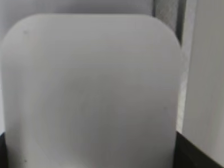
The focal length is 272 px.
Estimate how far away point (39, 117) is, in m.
0.095
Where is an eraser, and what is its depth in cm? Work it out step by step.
Pixel: (91, 127)
Opposite edges: (5, 122), (175, 122)
Size in pixels = 175 − 5 = 170 px
Actual size ≈ 6.0 cm
Distance = focal length × actual size / size in pixels = 272 × 6.0 / 170 = 9.6 cm
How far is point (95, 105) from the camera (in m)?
0.094
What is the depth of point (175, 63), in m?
0.091
